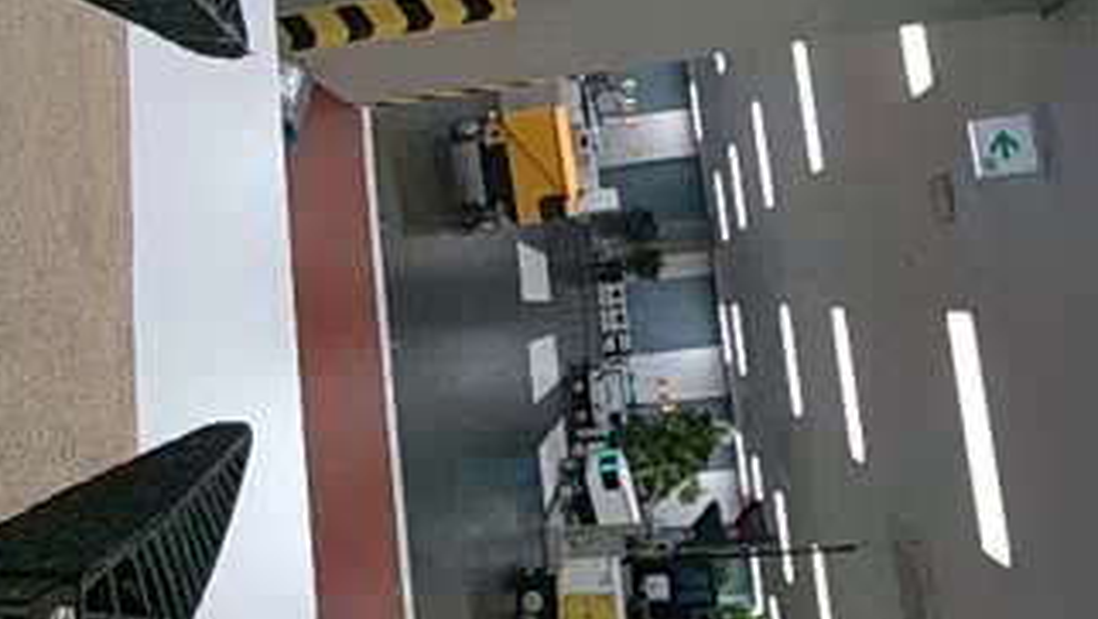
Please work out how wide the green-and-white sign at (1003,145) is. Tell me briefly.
I'd say 0.23 meters.
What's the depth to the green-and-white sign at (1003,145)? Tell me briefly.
It's 2.84 meters away.
